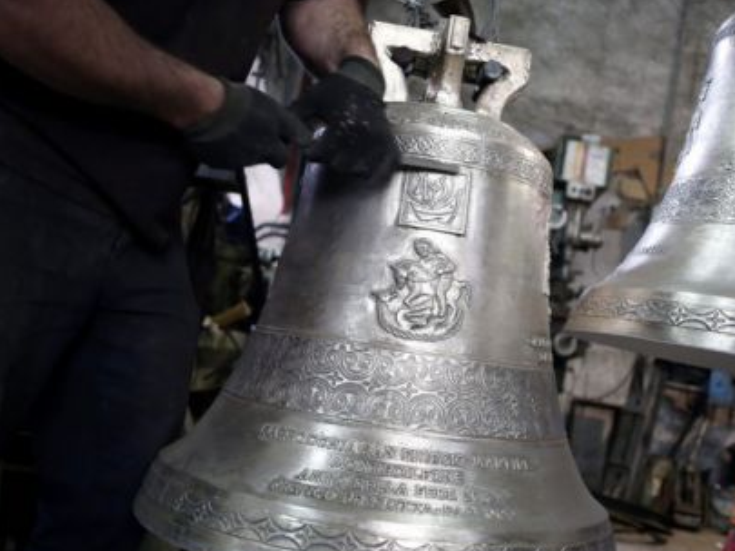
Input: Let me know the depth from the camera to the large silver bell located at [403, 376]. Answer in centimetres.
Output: I'd say 105.4cm.
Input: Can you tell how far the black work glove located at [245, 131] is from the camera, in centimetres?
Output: Depth: 107.2cm.
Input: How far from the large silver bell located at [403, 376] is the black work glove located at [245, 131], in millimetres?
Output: I'd say 256mm.
